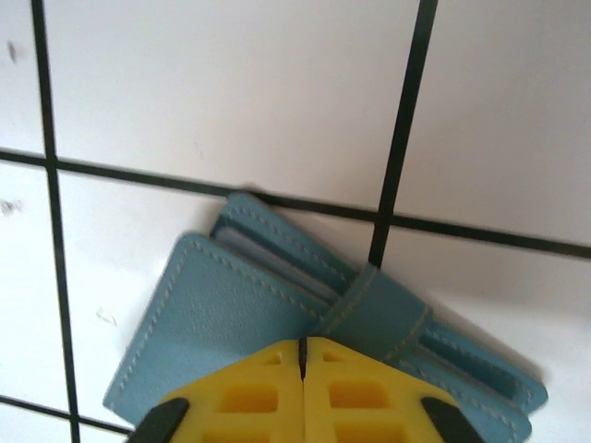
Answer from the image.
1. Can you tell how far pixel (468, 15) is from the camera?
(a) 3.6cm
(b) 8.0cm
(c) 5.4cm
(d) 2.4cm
(b) 8.0cm
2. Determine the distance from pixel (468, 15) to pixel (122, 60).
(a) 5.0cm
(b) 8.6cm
(b) 8.6cm
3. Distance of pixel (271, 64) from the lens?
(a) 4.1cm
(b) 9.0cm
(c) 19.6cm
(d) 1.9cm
(b) 9.0cm
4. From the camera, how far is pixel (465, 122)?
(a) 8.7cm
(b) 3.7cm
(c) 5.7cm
(a) 8.7cm
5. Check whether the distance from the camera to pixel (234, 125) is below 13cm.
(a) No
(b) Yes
(b) Yes
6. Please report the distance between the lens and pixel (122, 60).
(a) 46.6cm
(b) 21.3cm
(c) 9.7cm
(c) 9.7cm
